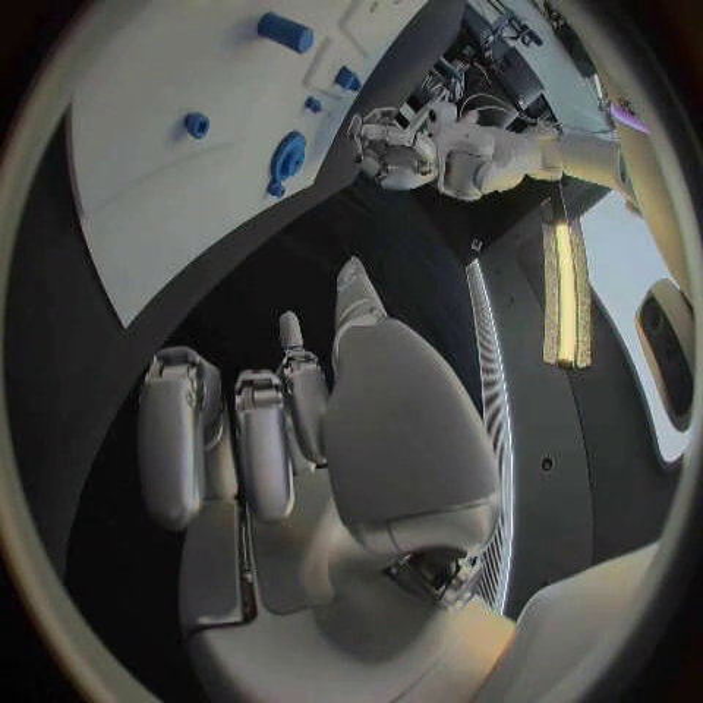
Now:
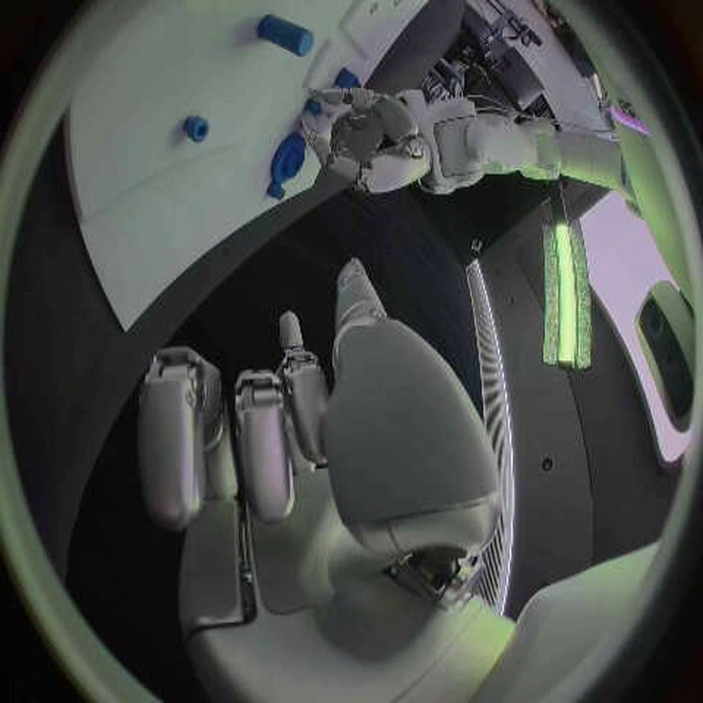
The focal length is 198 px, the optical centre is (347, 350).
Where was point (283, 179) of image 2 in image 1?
[283, 177]
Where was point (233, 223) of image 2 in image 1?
[233, 221]
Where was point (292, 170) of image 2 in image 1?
[292, 168]
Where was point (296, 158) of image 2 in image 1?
[296, 156]
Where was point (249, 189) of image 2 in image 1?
[249, 187]
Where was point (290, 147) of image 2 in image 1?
[290, 145]
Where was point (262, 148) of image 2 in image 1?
[263, 146]
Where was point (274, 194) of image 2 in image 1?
[274, 192]
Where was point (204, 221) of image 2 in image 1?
[203, 219]
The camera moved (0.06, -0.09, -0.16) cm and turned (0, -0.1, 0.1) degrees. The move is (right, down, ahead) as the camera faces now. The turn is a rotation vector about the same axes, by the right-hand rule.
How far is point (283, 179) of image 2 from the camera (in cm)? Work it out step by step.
Same point in image 1: (283, 177)
Lens distortion: too large to triangulate
Depth by eye: about 22.8 cm
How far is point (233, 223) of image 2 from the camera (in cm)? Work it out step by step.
Same point in image 1: (233, 221)
Lens distortion: too large to triangulate
Depth by eye: about 21.5 cm
